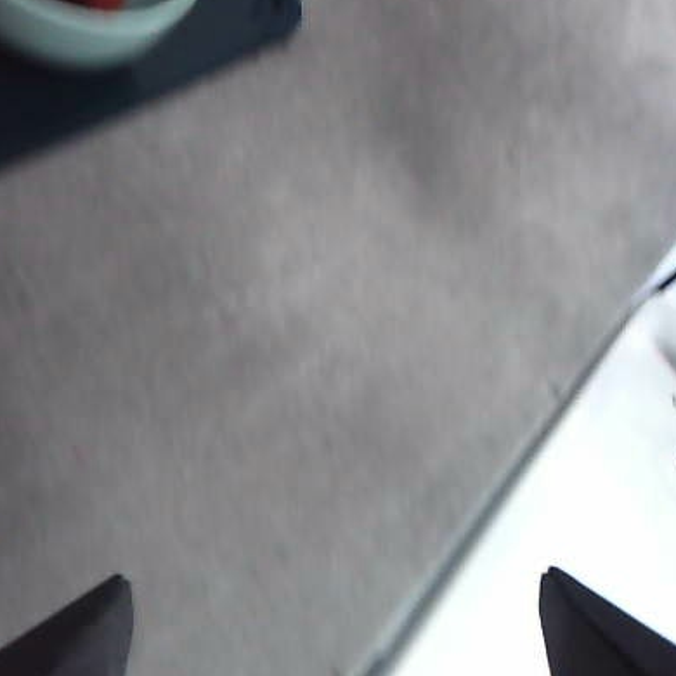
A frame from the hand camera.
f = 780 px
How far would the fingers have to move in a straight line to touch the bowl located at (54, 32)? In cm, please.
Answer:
About 28.8 cm.
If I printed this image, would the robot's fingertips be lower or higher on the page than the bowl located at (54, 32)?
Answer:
Lower.
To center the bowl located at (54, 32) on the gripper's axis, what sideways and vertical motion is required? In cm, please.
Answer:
Left 11.5 cm, up 10.0 cm.
